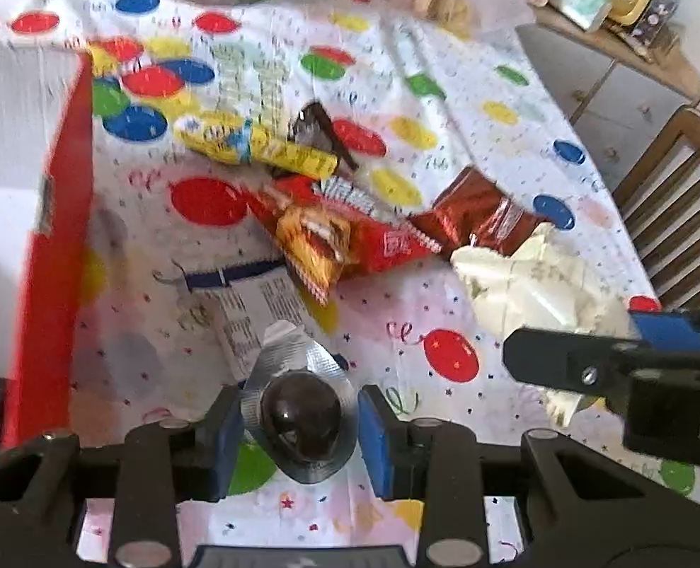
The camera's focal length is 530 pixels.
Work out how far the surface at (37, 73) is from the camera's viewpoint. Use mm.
The surface at (37, 73) sits about 227 millimetres away.

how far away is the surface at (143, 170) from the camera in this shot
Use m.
0.33 metres.

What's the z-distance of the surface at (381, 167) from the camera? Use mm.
413 millimetres from the camera.

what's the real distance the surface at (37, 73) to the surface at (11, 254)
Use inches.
Straight line: 4 inches.

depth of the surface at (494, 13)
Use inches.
24 inches.

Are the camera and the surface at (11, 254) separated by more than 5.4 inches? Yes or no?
Yes.

